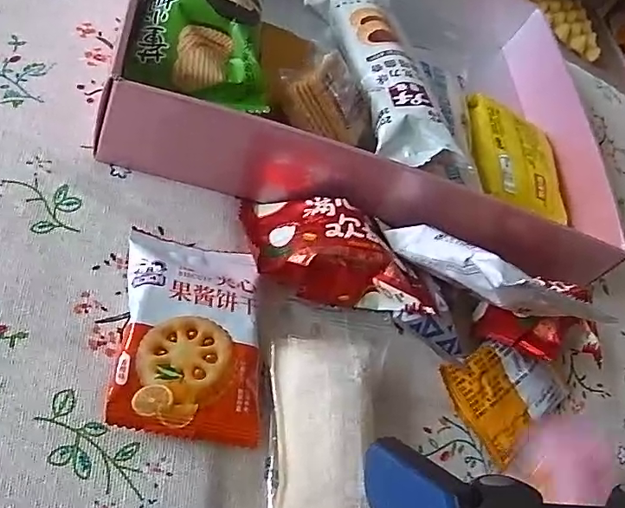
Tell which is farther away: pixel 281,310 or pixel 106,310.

pixel 281,310

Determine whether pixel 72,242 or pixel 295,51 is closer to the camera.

pixel 72,242

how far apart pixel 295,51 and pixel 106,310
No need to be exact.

7 inches

